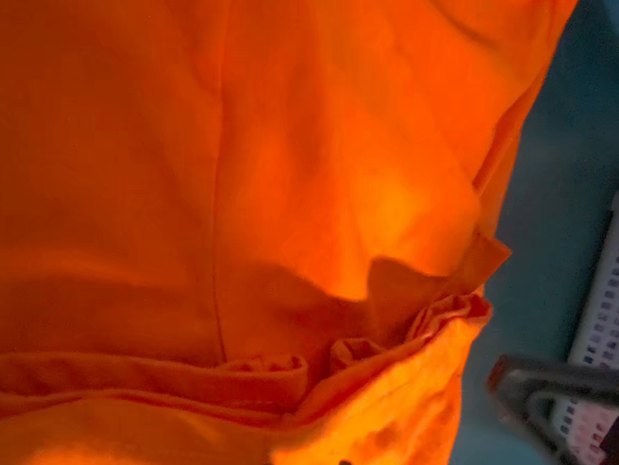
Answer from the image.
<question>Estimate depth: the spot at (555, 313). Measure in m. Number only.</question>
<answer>0.314</answer>
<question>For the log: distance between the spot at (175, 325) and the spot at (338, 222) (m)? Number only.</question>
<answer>0.061</answer>
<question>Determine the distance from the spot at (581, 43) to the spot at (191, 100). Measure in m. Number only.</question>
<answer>0.257</answer>
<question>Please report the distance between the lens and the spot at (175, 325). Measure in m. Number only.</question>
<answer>0.110</answer>
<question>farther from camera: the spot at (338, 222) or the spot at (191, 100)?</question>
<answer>spot at (338, 222)</answer>
